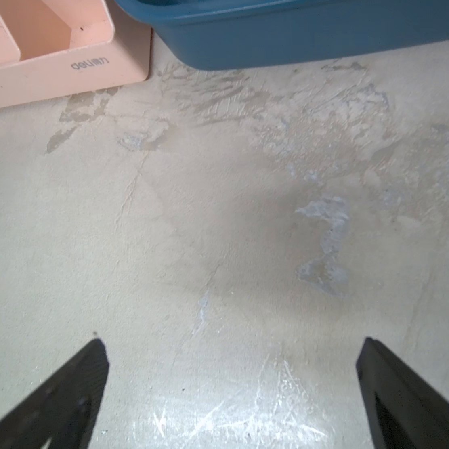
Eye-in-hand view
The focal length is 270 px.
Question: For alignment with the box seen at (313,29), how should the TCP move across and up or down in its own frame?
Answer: Right by 4.3 cm and up by 10.3 cm.

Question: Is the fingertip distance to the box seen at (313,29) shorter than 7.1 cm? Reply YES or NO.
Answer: NO.

